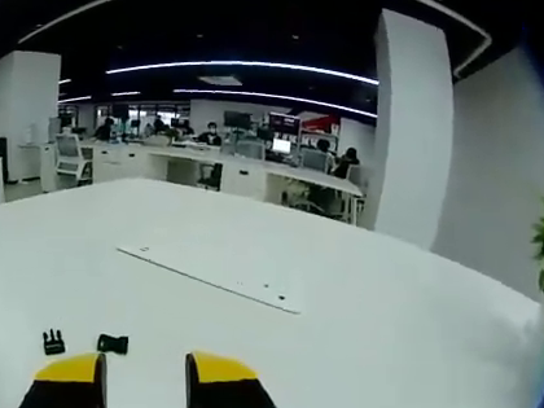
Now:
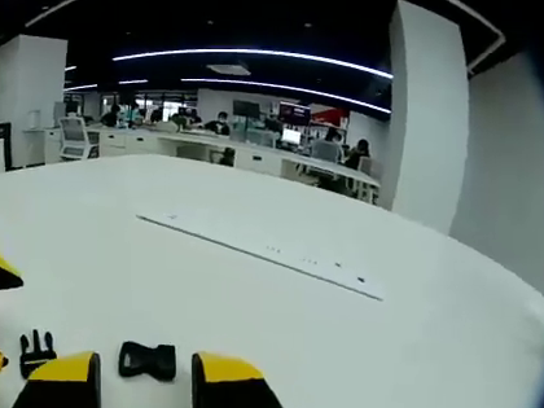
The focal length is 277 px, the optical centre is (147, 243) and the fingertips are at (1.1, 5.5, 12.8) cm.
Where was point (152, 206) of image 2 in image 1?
[131, 237]
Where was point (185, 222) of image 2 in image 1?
[155, 254]
